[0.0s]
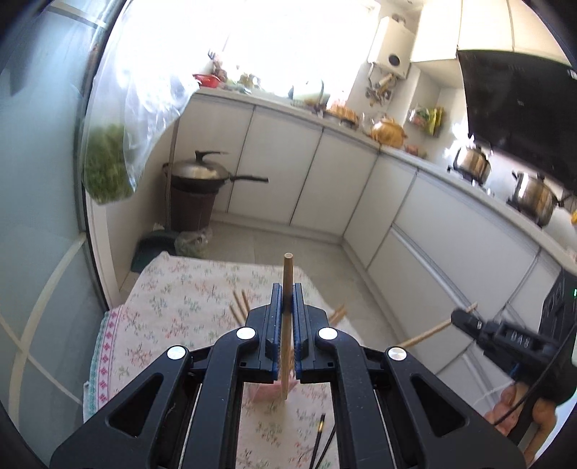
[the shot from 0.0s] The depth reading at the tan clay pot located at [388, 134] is 116cm.
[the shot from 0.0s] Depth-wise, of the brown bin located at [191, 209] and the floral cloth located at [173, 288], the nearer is the floral cloth.
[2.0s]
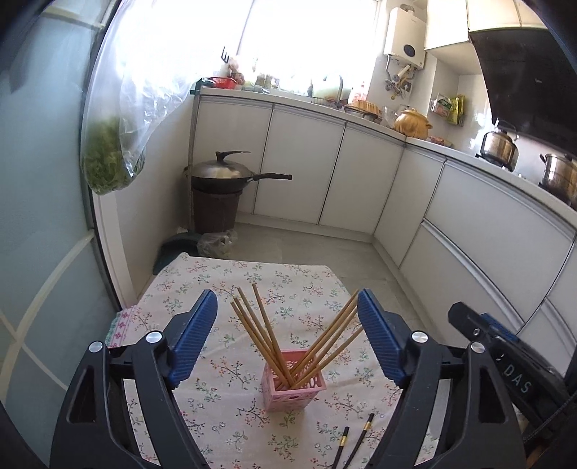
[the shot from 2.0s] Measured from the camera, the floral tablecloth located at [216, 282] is 52cm away.
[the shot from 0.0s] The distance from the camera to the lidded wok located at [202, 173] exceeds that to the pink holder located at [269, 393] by 58cm.
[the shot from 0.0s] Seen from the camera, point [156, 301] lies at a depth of 44cm.
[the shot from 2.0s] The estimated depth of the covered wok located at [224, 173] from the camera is 91cm.
